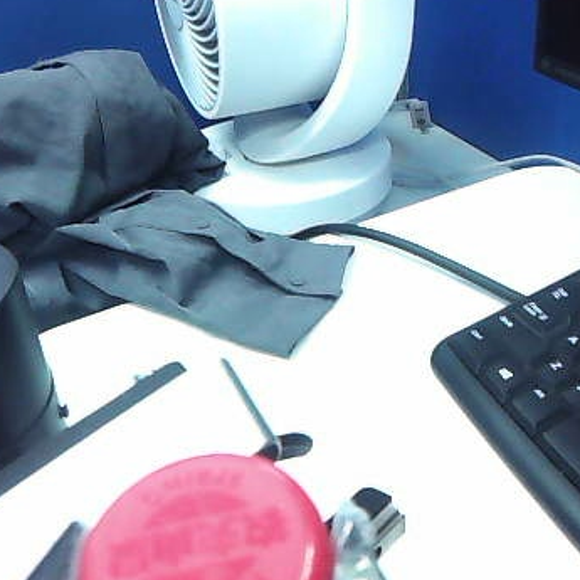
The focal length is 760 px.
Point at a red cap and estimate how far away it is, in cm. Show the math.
Location: (205, 553)
Opposite edges: (79, 550), (335, 550)
Size in the image = 335 − 79 = 256 px
Real size ≈ 2.9 cm
Depth = focal length × real size ÷ size in the image = 760 × 2.9 ÷ 256 = 8.6 cm
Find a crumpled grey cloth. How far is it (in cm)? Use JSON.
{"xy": [52, 177], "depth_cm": 50.5}
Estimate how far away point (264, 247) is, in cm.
51.9
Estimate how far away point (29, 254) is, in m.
0.511
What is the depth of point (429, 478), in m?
0.375
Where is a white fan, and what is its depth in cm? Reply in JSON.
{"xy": [273, 7], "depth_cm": 52.9}
